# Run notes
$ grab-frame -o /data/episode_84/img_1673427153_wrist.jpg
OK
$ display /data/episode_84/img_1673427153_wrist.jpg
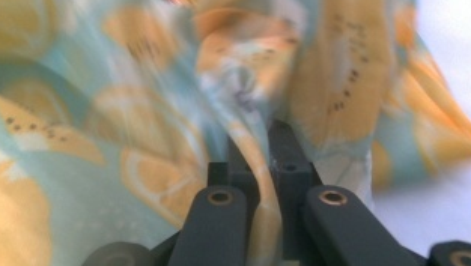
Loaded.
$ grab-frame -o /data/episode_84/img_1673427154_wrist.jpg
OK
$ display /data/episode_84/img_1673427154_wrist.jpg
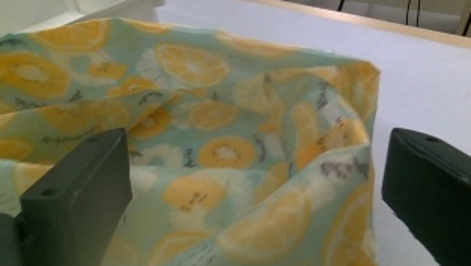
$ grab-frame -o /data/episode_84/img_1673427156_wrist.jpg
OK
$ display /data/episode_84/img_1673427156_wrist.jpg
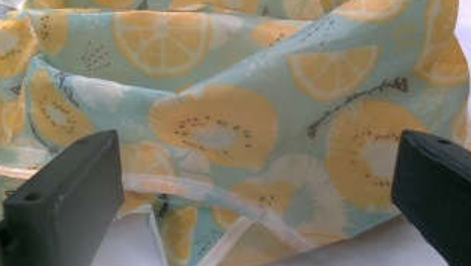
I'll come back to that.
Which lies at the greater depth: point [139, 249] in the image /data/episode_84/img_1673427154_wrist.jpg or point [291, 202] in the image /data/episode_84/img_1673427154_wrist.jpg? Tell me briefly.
The farther one is point [139, 249] in the image /data/episode_84/img_1673427154_wrist.jpg.
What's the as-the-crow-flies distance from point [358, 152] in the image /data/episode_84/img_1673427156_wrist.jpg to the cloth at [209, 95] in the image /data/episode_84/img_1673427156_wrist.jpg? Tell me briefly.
That's roughly 2.6in.
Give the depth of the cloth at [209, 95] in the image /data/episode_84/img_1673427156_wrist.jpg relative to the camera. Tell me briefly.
Looks like 4.8in.
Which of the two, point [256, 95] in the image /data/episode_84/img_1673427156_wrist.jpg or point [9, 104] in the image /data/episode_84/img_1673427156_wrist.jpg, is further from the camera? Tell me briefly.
Point [9, 104] in the image /data/episode_84/img_1673427156_wrist.jpg, it's more distant.
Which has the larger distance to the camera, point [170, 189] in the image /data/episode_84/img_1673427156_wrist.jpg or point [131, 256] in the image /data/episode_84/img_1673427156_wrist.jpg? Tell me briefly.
Point [131, 256] in the image /data/episode_84/img_1673427156_wrist.jpg, I'd say.
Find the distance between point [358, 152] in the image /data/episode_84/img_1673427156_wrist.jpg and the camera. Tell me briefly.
Its depth is about 5.4in.
